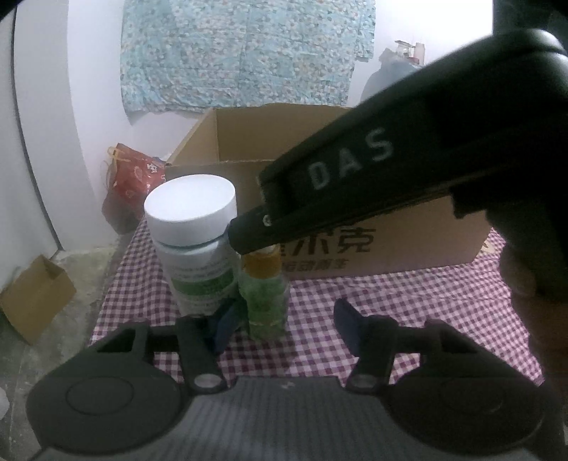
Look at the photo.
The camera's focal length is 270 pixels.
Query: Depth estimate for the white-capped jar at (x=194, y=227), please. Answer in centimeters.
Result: 12.6 cm
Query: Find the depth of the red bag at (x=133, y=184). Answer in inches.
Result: 34.4 in
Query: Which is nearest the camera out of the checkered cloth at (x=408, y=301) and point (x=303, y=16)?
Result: The checkered cloth at (x=408, y=301)
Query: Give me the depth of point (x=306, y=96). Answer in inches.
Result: 53.5 in
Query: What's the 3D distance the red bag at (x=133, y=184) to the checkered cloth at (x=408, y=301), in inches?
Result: 38.5 in
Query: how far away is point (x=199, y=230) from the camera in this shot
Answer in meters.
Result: 0.128 m
